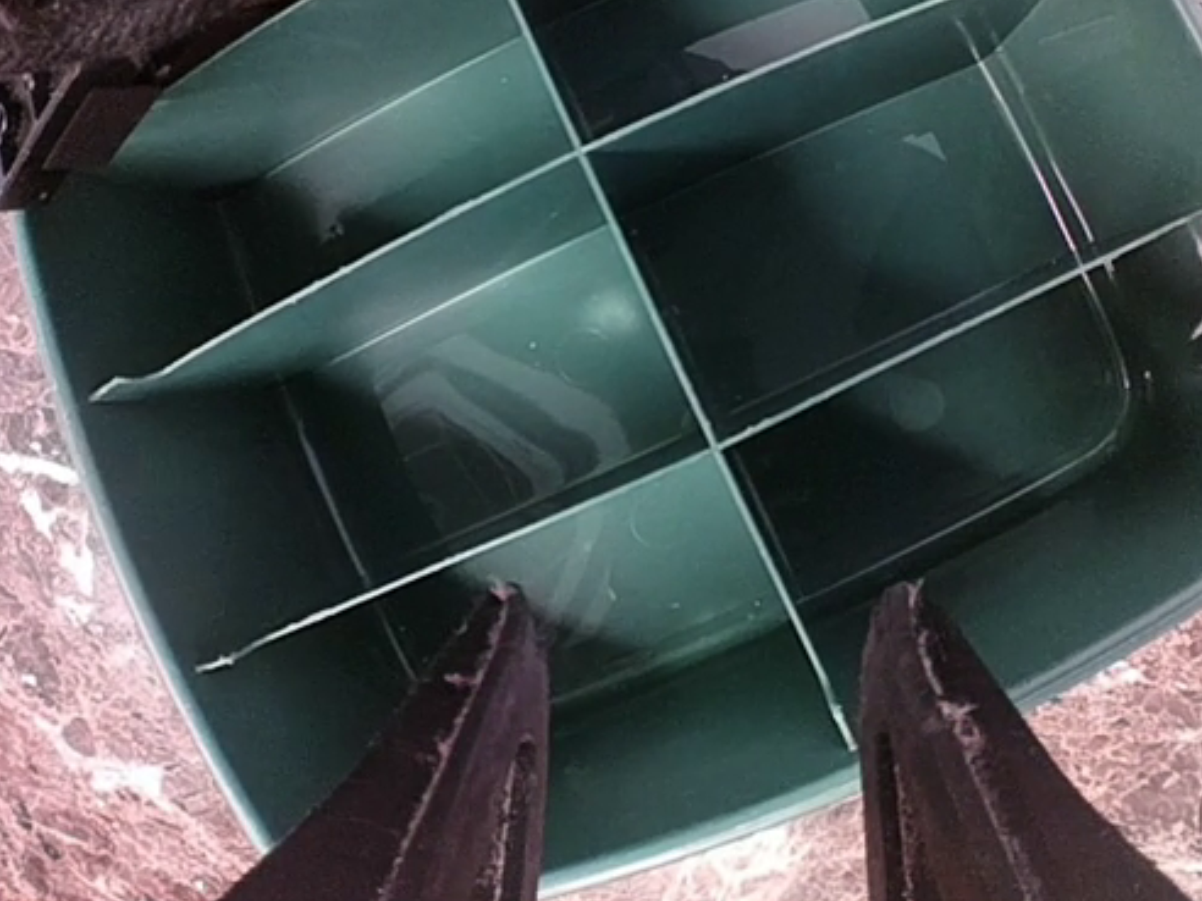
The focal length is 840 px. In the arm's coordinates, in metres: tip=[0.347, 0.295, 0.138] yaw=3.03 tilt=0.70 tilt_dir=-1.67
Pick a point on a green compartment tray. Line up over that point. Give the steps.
Green compartment tray: at (765, 225)
Spot straight below the gripper: (709, 648)
Gap right in the picture ≈ 0.015 m
Gap up in the picture ≈ 0.107 m
Picture right, in the arm's axes = (cos(yaw), sin(yaw)) = (cos(3.03), sin(3.03)) = (-0.994, 0.111)
Picture up, in the arm's axes = (-sin(yaw), cos(yaw)) = (-0.111, -0.994)
Move = gap right × picture right + gap up × picture up = 0.015 × (-0.994, 0.111) + 0.107 × (-0.111, -0.994) = (-0.027, -0.105) m
Goal = tip + move = (0.347, 0.295) + (-0.027, -0.105) = (0.320, 0.190) m
Length of the move = √((-0.027)² + (-0.105)²) = 0.108 m
Lined up before moving (within 0.02 m)? 0.108 ≥ 0.02, so no
